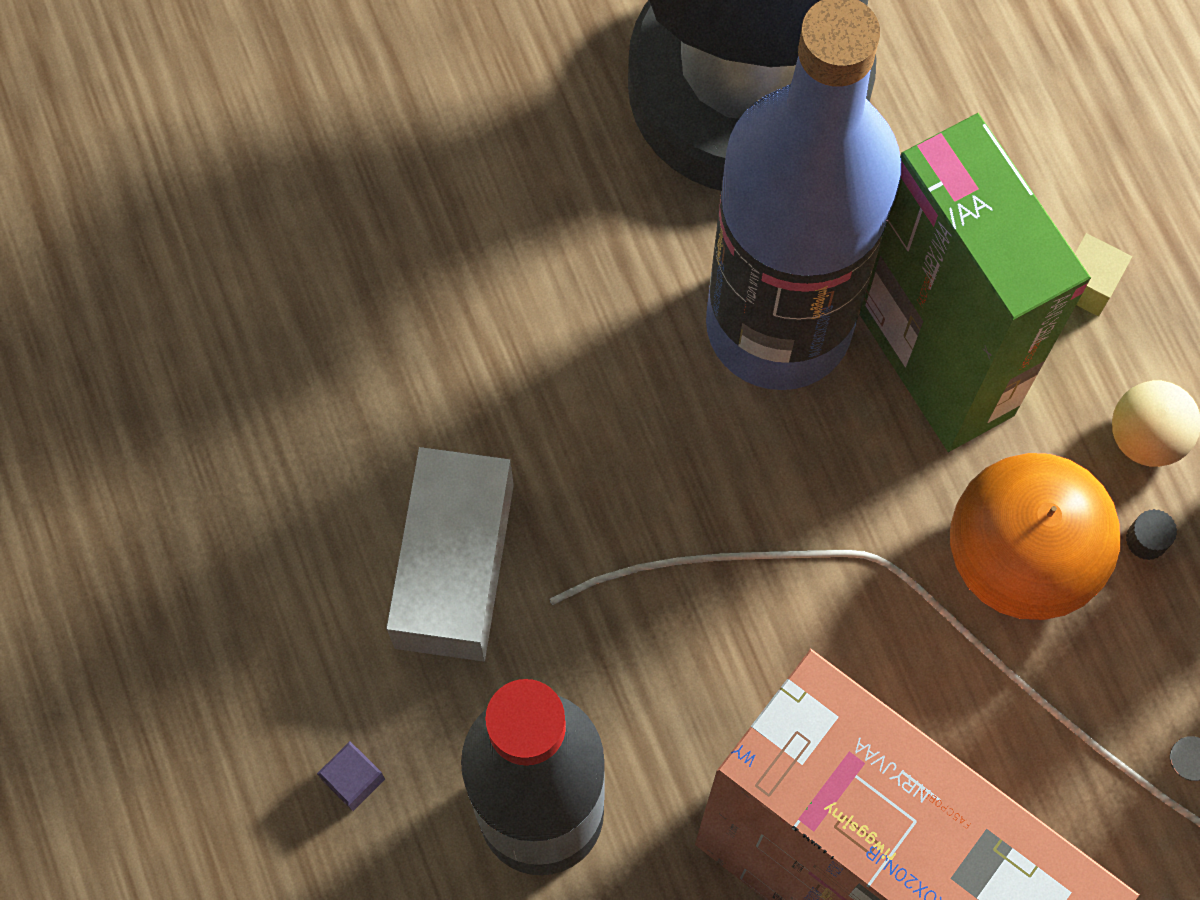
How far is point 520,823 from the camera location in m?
0.890

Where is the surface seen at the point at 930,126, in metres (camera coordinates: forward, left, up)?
(1.150, -0.176, 0.172)

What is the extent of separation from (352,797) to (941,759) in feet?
1.018

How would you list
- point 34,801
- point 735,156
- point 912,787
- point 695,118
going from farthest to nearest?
point 695,118, point 34,801, point 735,156, point 912,787

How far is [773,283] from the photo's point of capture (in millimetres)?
977

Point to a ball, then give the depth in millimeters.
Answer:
[1156, 423], 1054 millimeters

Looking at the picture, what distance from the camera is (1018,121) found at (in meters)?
1.151

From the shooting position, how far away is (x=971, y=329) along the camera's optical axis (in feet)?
3.190

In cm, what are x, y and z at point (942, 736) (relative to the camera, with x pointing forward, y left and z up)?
(104.7, -16.6, -13.9)

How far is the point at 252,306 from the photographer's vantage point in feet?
3.667

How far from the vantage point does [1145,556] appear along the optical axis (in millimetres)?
1070

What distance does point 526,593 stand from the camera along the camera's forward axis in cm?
107.0

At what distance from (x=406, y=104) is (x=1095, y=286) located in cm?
37.3

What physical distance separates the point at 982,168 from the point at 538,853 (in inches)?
14.08

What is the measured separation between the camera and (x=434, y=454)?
1049mm

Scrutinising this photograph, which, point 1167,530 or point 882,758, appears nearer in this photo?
point 882,758

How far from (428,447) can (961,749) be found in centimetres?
30.3

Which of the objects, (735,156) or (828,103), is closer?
(828,103)
